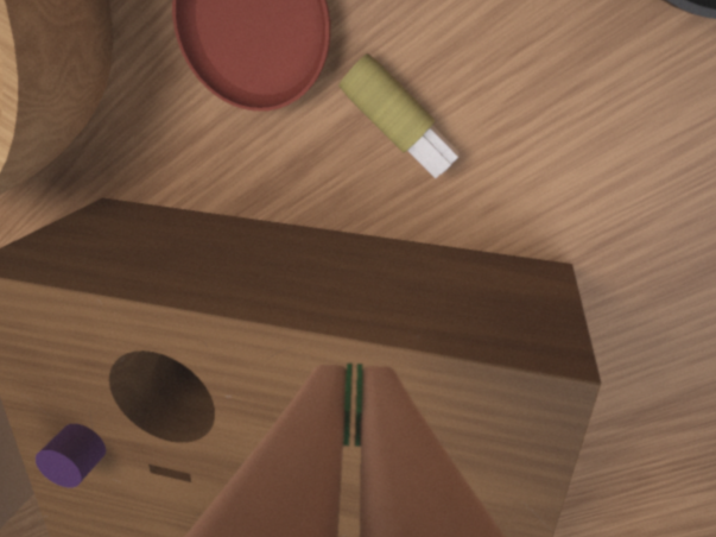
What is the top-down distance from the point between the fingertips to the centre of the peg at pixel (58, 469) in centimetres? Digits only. 14.6
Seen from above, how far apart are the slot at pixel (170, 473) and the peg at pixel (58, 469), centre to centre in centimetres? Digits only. 3.7
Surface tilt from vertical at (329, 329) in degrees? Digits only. 1
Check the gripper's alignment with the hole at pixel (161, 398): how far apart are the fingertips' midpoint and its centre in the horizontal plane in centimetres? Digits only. 9.6
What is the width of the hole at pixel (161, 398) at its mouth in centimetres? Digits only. 4.1
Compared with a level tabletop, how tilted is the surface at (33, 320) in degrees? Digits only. 0
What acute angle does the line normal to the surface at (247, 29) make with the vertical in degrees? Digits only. 0
